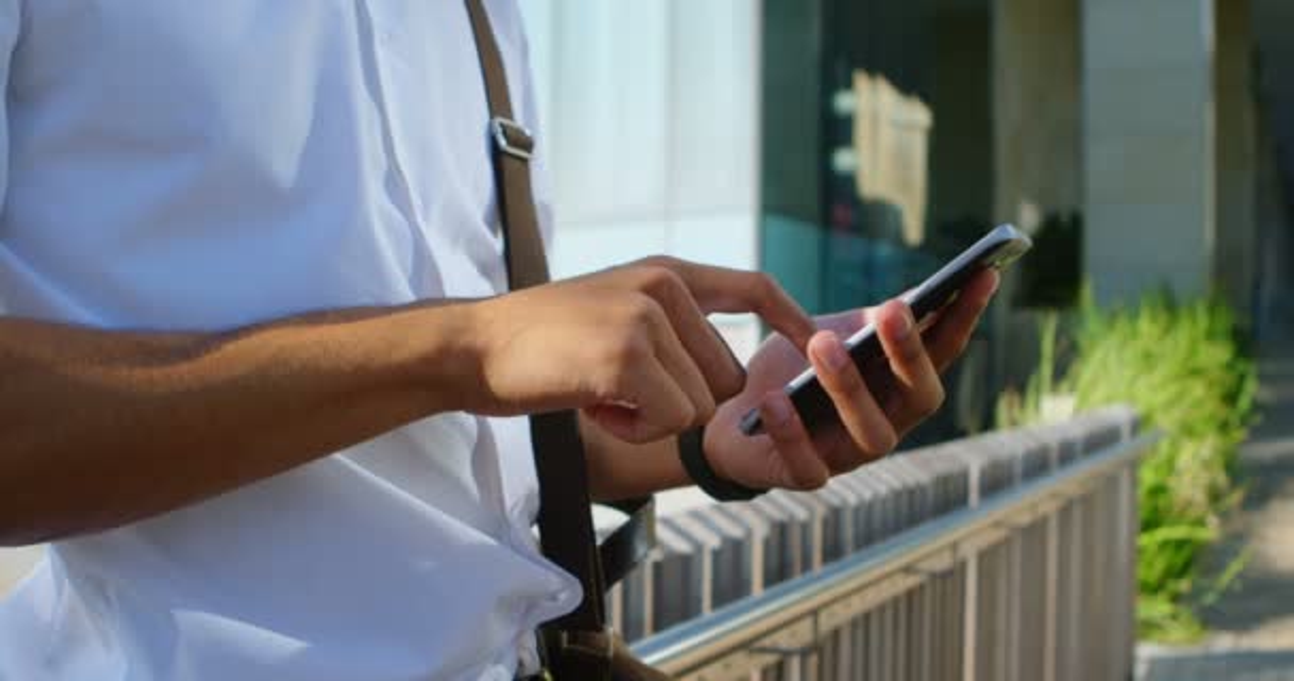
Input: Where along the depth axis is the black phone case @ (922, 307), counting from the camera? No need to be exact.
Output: 93 cm from the camera.
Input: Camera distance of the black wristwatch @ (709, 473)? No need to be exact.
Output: About 102 cm from the camera.
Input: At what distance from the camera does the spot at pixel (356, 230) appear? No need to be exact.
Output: About 80 cm.
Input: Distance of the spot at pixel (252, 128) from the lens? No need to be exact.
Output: 77 cm or so.
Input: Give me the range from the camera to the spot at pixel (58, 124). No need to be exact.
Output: Approximately 75 cm.
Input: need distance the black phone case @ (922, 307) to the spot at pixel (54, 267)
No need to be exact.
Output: Approximately 38 cm.
